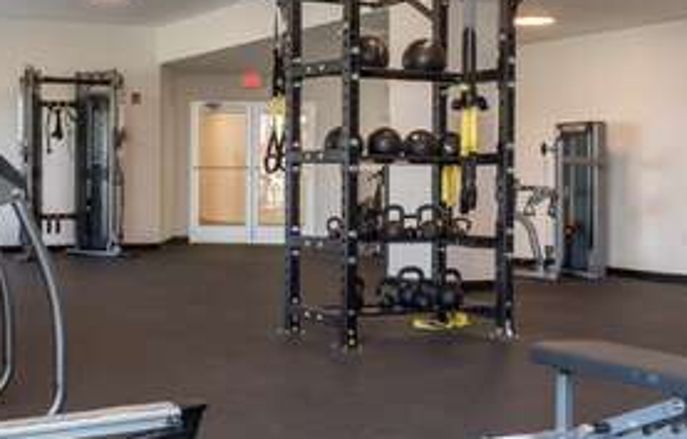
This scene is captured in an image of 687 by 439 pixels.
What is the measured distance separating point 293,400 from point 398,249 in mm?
3652

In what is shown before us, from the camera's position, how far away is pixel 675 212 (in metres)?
9.07

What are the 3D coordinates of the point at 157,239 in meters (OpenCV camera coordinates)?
(-2.10, 0.22, 11.86)

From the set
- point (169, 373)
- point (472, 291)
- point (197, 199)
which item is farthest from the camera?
point (197, 199)

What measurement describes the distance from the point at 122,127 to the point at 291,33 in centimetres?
589

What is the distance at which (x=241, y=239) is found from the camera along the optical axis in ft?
41.9

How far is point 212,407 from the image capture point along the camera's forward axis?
12.6 ft

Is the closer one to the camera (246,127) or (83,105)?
(83,105)

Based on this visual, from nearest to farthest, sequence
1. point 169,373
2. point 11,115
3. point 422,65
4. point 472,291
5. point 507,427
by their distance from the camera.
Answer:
point 507,427, point 169,373, point 422,65, point 472,291, point 11,115

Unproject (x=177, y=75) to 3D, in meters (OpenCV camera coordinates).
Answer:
(-1.97, -1.70, 12.43)

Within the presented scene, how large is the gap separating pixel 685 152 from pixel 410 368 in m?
5.00

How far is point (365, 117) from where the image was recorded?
12.6m

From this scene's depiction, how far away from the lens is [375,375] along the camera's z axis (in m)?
4.59

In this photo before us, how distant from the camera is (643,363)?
9.57ft

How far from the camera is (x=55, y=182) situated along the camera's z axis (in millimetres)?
10977

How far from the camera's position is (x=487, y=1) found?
24.3 ft

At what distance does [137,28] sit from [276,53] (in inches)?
210

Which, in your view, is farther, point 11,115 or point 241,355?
point 11,115

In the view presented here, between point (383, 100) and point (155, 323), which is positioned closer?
point (155, 323)

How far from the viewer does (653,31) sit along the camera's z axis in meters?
9.17

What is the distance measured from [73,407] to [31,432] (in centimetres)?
156

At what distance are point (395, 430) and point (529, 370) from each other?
132 centimetres

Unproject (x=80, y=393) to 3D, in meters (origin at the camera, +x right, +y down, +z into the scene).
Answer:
(-1.02, 0.67, 4.05)
